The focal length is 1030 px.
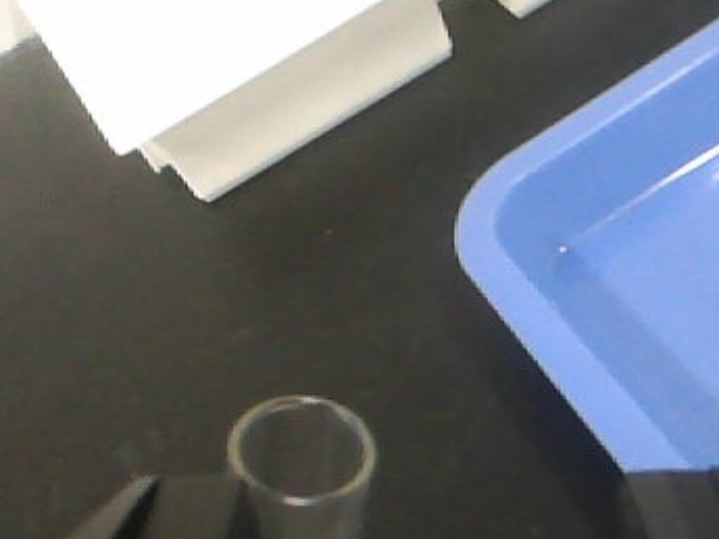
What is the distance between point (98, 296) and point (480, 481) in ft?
0.68

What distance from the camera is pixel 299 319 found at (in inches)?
14.60

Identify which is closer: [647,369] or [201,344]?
[647,369]

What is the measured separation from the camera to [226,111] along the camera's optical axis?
415 mm

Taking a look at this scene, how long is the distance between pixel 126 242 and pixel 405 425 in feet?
0.61

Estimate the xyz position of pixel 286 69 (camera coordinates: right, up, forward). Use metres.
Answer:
(-0.029, 0.079, 0.412)

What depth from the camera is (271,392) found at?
0.35 meters

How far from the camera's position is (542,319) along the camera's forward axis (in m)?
0.28

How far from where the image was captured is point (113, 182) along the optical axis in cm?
49.0

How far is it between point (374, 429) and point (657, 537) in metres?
0.23

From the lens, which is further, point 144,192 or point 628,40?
point 144,192

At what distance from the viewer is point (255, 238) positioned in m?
0.41

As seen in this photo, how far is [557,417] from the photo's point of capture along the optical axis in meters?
0.29

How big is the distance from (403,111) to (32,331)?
17.9cm

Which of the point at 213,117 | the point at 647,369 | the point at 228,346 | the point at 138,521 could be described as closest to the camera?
the point at 138,521

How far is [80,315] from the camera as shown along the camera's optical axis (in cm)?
42.9

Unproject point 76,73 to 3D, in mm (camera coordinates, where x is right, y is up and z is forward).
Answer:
(-105, 73, 395)

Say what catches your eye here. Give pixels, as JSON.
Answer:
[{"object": "clear glass tube", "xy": [303, 523]}]
